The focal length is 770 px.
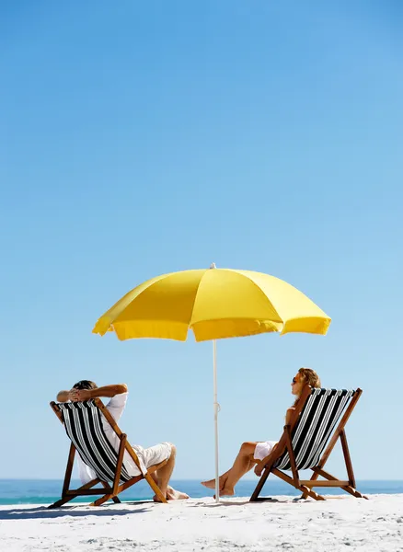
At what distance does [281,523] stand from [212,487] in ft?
8.11

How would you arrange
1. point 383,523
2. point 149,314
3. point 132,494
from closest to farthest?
1. point 383,523
2. point 149,314
3. point 132,494

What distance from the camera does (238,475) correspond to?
7.29m

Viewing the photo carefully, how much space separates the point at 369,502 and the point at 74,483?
114 ft

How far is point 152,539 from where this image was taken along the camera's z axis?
457 cm

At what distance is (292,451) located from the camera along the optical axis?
6.60 metres

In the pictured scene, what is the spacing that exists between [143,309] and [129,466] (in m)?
1.40

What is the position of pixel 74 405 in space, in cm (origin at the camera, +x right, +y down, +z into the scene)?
(-105, 108, 642)

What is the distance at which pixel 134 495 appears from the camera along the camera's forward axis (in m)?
33.1

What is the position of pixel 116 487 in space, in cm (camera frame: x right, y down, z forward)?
(-73, 180, 656)

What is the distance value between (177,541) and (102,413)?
2.04 m

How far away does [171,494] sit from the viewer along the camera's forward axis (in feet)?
24.1

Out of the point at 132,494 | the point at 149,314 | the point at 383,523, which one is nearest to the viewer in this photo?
the point at 383,523

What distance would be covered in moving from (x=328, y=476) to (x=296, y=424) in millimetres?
806

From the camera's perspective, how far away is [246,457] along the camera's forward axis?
23.8 feet

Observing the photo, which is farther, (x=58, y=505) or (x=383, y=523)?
(x=58, y=505)

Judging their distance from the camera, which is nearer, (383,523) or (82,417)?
(383,523)

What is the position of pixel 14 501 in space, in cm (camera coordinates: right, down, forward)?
(-606, 731, 2494)

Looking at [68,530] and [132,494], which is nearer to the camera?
[68,530]

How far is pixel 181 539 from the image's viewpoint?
455 cm

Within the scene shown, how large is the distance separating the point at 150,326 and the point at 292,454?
165cm

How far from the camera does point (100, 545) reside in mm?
4414

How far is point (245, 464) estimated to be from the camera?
7289 mm
